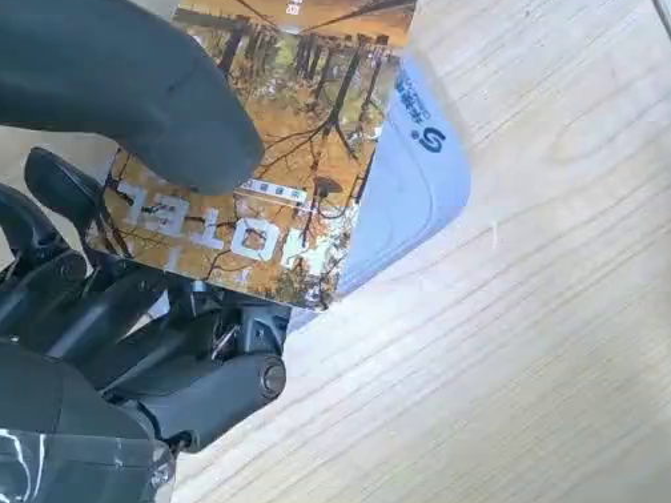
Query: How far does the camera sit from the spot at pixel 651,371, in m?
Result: The depth is 0.291 m.
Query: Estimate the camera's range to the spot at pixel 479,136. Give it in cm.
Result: The spot at pixel 479,136 sits about 24.9 cm away.
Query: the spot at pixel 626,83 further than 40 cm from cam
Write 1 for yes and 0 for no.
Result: 0
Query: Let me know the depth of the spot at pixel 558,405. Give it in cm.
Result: Depth: 27.9 cm.
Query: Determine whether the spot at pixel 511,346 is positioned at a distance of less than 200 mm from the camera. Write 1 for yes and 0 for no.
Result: 0
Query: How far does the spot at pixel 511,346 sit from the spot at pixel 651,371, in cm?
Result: ~7.3 cm
